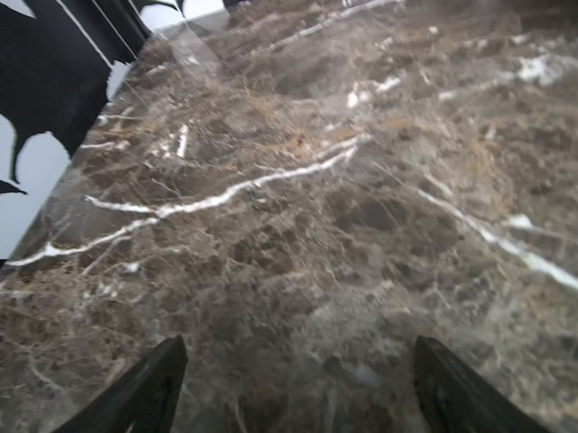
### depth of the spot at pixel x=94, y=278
Around 6.4 inches.

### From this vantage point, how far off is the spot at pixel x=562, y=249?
It's roughly 4.0 inches from the lens.

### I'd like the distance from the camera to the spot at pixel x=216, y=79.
Depth: 9.9 inches.

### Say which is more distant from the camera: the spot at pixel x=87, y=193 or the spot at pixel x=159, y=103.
the spot at pixel x=159, y=103

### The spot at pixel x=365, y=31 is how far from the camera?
Its depth is about 8.9 inches.

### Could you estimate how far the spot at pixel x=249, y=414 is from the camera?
4.1 inches from the camera.

